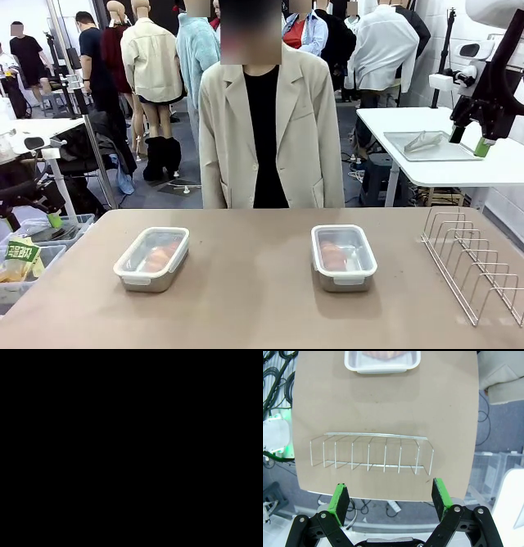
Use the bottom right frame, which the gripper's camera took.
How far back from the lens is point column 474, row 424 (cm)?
39.6 centimeters
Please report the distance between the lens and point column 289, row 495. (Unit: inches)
63.6 inches
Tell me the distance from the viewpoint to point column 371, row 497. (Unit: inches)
17.7 inches
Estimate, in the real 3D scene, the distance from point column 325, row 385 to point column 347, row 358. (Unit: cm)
13.2 centimeters
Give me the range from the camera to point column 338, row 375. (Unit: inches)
15.3 inches
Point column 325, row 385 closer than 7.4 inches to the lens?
no
